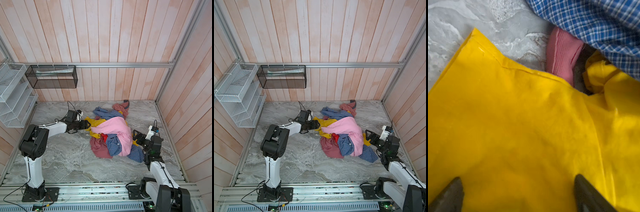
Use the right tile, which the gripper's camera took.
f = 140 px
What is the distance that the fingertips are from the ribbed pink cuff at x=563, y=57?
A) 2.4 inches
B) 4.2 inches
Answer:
B)
